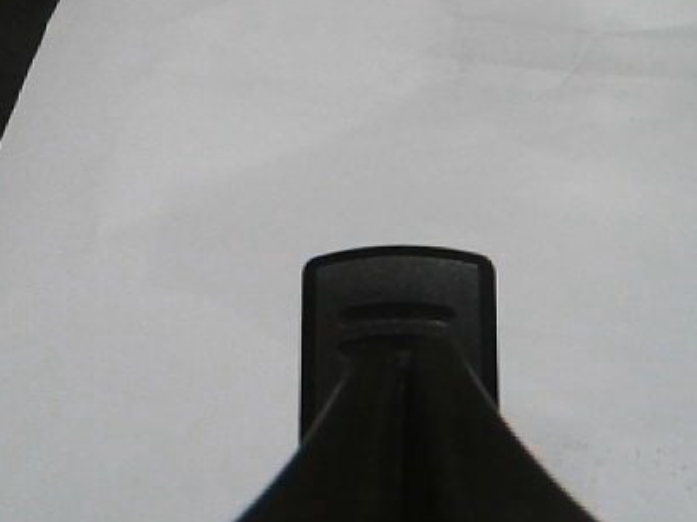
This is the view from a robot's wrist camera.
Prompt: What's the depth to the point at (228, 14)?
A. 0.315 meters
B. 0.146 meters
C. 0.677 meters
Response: A

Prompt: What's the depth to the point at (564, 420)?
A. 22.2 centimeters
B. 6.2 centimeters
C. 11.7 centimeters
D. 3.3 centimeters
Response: A

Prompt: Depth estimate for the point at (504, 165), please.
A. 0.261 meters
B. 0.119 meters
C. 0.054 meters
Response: A

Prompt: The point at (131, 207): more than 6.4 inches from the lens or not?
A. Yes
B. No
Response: A

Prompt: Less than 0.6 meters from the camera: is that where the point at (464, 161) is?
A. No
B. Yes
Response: B

